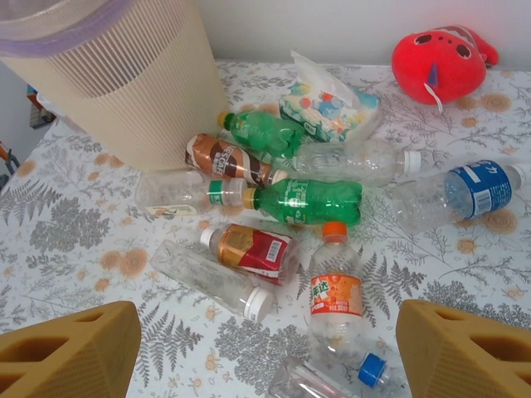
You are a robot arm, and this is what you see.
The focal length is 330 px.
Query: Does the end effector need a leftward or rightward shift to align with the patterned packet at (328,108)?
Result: Right, I think.
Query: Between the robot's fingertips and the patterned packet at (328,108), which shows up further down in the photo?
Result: The robot's fingertips are further down in the photo.
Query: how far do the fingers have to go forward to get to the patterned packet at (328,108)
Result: 425 mm forward.
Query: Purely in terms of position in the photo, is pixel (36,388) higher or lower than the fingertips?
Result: In the photo, pixel (36,388) appears lower than the fingertips.
